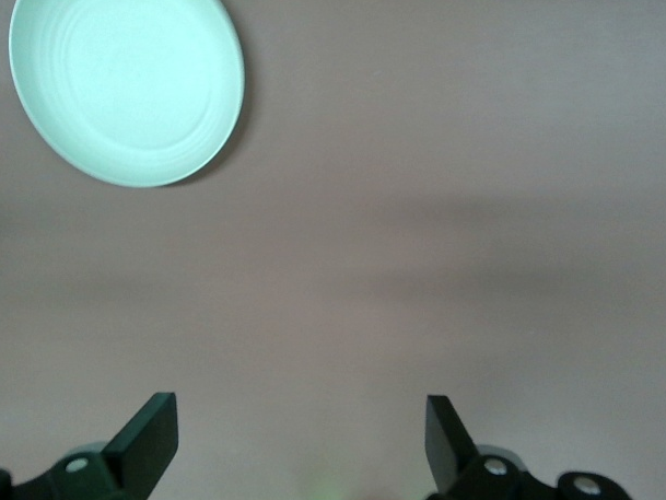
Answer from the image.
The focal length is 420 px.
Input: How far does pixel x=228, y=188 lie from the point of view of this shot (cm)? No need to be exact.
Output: It's 48 cm away.
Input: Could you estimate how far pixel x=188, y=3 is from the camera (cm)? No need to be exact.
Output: Around 42 cm.
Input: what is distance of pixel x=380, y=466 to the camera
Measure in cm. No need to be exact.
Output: Looks like 62 cm.
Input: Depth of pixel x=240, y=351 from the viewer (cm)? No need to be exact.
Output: 55 cm, roughly.
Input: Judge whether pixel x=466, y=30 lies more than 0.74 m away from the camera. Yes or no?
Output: no
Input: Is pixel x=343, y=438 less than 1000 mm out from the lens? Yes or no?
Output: yes
